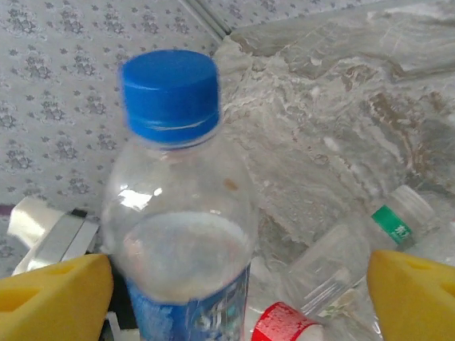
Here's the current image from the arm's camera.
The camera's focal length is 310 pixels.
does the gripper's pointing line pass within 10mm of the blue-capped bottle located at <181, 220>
No.
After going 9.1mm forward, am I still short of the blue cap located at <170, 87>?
Yes.
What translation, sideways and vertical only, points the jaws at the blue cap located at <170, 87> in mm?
Left 20mm; up 49mm.
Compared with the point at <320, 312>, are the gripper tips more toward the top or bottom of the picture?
Top.
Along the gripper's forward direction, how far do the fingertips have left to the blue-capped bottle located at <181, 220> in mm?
About 25mm.
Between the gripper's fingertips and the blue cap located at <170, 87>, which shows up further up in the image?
The blue cap located at <170, 87>.
